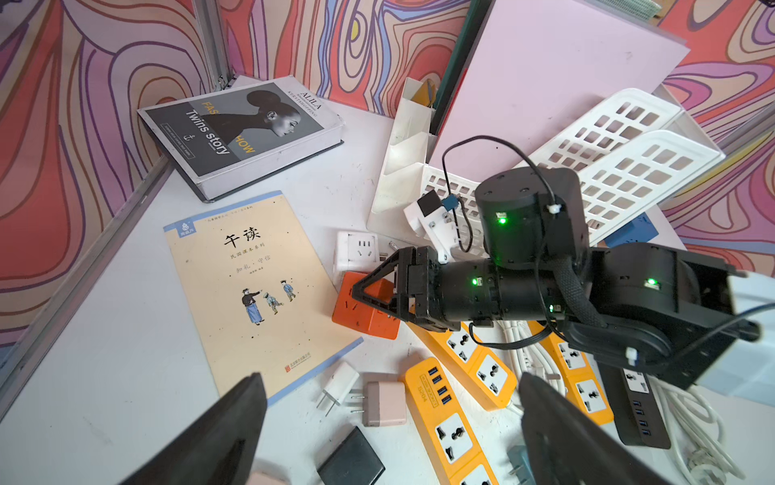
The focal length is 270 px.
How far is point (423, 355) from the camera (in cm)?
36.4
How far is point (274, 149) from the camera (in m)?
0.435
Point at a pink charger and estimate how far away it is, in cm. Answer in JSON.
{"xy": [384, 403], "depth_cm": 30.2}
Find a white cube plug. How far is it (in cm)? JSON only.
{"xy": [358, 252], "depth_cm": 35.7}
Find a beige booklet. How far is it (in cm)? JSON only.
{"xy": [252, 290], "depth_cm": 35.0}
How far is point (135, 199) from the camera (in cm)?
42.1
